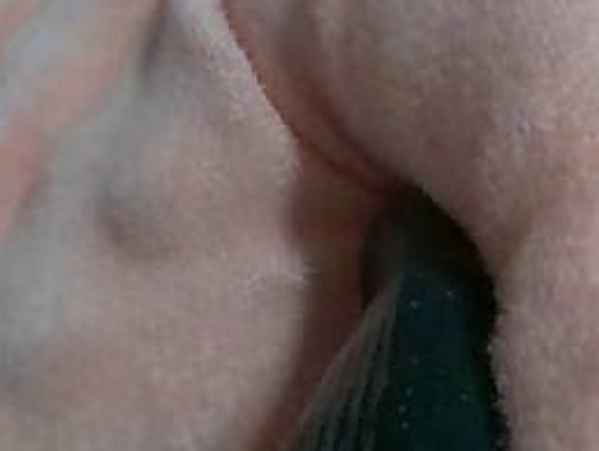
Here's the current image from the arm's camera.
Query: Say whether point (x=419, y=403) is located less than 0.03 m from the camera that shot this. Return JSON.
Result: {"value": false}
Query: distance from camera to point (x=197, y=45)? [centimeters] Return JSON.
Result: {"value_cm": 10.6}
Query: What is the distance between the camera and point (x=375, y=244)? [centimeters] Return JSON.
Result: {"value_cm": 9.0}
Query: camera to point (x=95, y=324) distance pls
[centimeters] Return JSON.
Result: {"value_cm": 10.6}
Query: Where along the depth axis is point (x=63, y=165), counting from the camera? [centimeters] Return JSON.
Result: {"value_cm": 11.8}
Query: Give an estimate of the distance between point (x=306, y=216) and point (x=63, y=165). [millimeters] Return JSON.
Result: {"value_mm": 34}
